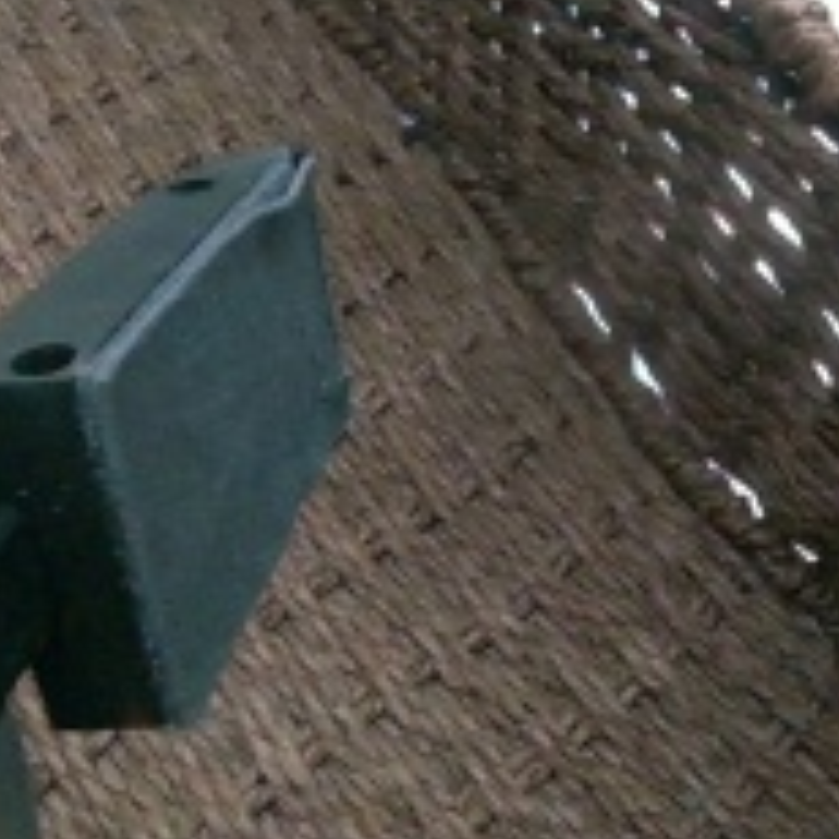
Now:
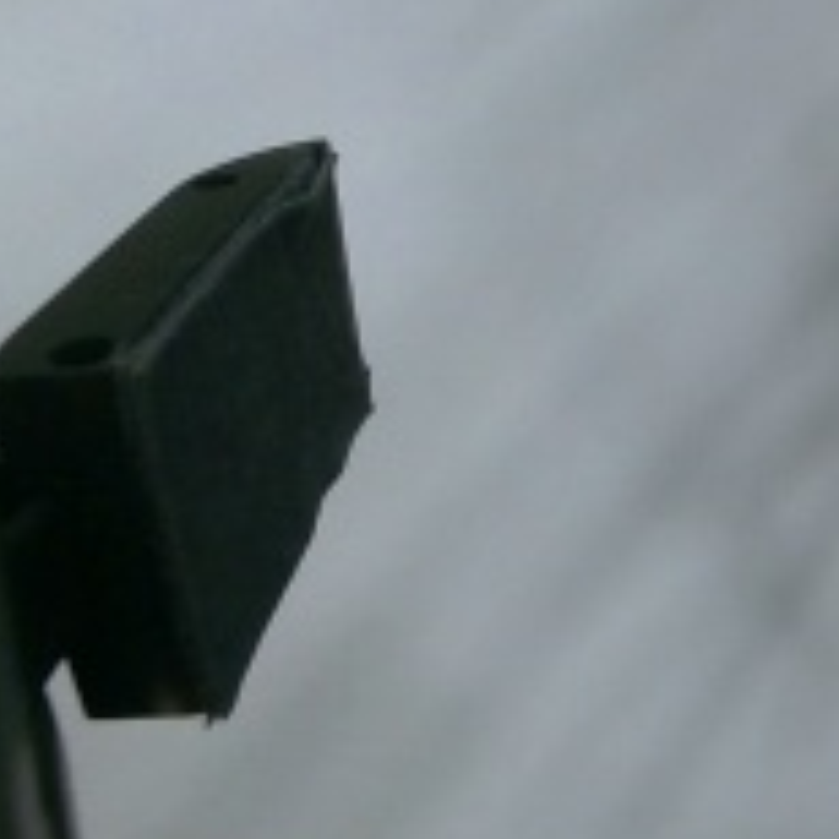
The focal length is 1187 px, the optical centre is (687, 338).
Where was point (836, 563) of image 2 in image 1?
out of view
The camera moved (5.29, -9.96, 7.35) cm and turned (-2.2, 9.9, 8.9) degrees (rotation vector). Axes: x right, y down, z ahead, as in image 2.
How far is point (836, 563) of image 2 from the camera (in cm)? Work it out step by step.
In image 1: out of view, so can't triangulate
Depth by eye ≈ 25.3 cm
